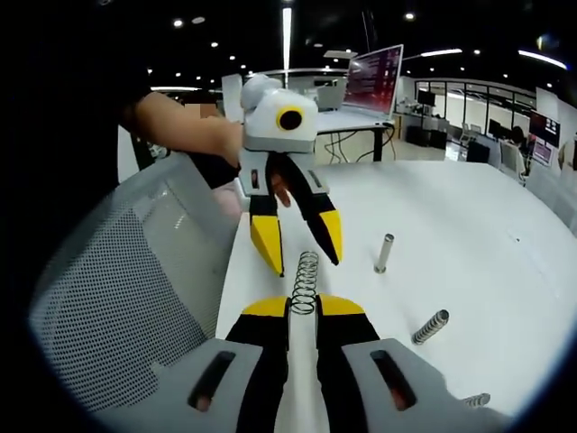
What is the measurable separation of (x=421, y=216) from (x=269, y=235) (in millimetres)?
321

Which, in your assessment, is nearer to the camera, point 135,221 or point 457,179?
point 135,221

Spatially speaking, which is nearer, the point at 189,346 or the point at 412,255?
the point at 189,346

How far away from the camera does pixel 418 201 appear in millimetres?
370

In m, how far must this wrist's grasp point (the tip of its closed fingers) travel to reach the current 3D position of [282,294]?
0.101

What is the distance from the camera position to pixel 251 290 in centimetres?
22.4

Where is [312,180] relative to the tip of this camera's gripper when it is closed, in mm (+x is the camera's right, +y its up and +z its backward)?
(12, 93, -64)

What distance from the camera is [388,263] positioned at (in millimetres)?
239

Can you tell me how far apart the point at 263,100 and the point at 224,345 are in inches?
7.17

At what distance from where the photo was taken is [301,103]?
15.8 centimetres

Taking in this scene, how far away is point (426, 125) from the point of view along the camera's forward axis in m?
3.805

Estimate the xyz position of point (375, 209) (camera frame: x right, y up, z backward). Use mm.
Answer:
(158, 5, -358)

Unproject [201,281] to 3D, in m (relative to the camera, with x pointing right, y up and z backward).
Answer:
(-0.126, -0.093, -0.222)

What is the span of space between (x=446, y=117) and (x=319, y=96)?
4006mm

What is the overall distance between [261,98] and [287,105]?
2.8 centimetres

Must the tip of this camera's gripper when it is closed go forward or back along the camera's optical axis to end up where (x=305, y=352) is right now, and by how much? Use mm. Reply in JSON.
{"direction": "forward", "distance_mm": 26}

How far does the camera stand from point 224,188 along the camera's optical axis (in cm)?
93.5

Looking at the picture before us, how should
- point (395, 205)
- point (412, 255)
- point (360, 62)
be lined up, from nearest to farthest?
1. point (412, 255)
2. point (395, 205)
3. point (360, 62)

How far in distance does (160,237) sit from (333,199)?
0.331m

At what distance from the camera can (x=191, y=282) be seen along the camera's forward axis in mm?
207

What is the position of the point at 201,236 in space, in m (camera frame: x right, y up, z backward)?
(-0.142, -0.037, -0.262)

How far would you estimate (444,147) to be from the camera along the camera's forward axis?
12.189ft

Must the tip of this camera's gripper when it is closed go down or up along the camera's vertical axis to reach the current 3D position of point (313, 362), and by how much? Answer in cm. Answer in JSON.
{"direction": "down", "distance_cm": 8.2}

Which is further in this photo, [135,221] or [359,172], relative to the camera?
[359,172]

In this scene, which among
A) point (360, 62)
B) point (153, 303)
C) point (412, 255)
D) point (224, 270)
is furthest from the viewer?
point (360, 62)

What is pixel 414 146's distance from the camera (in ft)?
12.790

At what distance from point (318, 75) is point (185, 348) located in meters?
6.283
